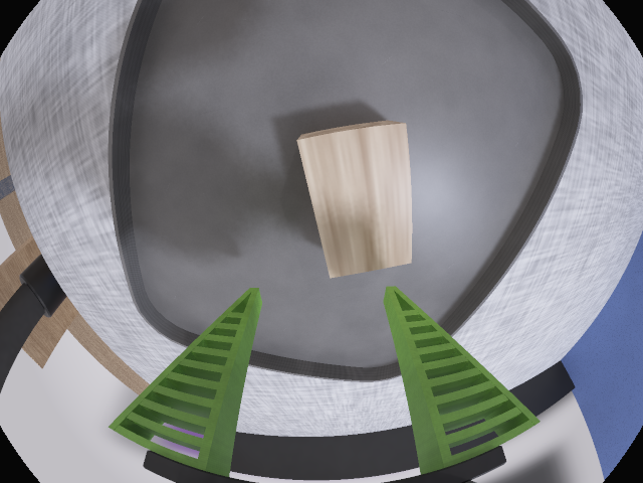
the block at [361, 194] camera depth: 8.1 cm
